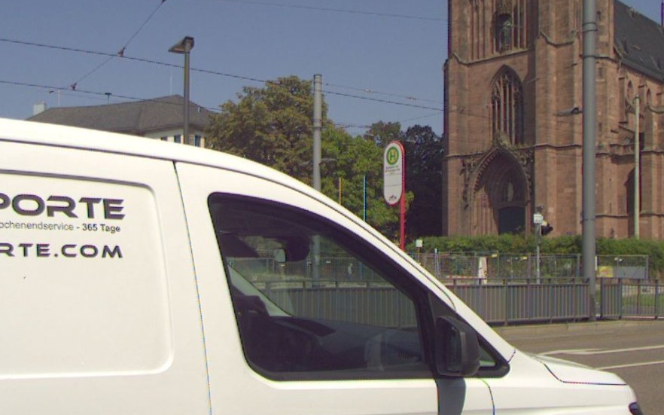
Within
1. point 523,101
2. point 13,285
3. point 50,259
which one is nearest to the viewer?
point 13,285

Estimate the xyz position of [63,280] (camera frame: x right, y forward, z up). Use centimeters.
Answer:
(-64, 168, -16)

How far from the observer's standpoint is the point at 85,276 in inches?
67.9

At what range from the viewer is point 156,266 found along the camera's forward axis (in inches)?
74.8

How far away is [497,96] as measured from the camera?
75.3m

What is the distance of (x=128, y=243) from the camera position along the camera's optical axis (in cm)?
193

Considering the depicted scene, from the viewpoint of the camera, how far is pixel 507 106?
2922 inches

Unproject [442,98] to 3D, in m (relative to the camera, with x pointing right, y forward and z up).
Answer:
(10.85, 78.64, 10.60)

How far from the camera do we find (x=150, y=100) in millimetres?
2001

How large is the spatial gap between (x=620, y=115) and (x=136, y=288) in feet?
269

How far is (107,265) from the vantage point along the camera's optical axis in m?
1.81

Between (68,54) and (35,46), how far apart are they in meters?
0.20

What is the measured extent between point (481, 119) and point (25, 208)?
2997 inches

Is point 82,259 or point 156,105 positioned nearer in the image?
point 82,259

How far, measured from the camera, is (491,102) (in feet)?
249

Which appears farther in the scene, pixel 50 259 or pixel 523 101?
pixel 523 101

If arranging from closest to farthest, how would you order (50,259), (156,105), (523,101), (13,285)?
(13,285), (50,259), (156,105), (523,101)

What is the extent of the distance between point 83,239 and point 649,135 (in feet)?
262

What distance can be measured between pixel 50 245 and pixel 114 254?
7.4 inches

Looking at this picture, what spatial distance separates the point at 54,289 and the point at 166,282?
314mm

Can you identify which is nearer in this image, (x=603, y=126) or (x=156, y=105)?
(x=156, y=105)

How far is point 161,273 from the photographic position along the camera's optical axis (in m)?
1.89

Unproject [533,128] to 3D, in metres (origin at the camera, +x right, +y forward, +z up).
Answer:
(17.74, 70.41, 6.77)
